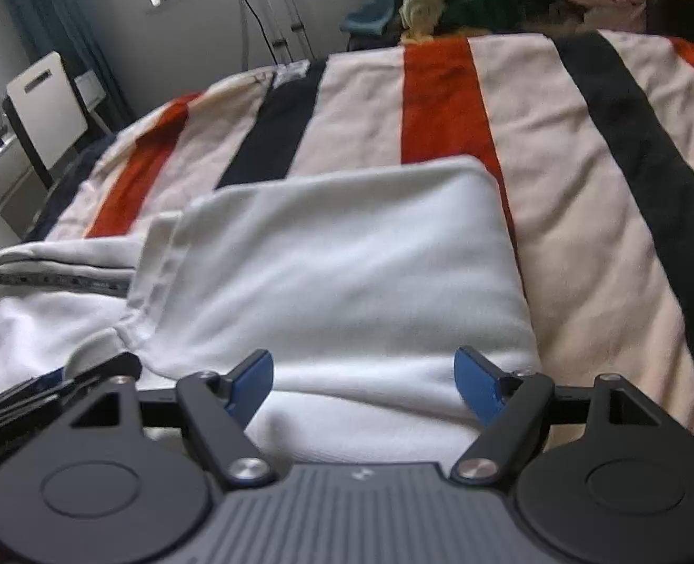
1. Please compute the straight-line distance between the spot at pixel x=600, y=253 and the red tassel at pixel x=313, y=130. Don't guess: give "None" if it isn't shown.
None
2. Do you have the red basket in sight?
no
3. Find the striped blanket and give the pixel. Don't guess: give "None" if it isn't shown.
x=584, y=190
